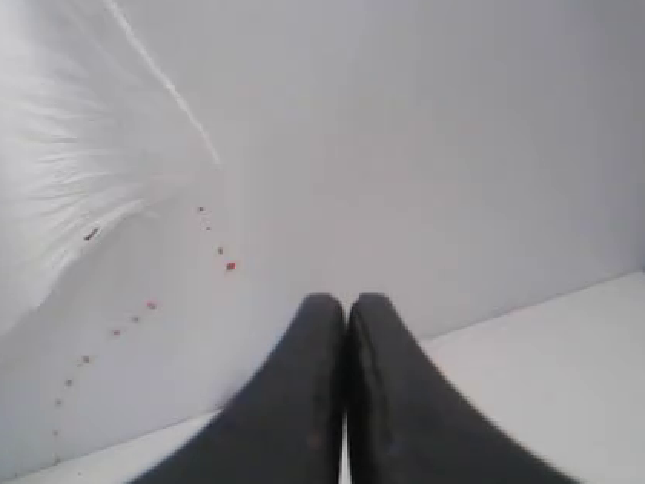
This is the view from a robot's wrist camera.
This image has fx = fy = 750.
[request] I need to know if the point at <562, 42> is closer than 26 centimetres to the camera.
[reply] no
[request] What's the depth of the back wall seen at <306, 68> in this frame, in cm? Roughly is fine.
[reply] about 66 centimetres
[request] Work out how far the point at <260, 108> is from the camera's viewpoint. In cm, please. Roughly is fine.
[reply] about 67 centimetres
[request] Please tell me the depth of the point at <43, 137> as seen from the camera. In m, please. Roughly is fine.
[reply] about 0.64 metres
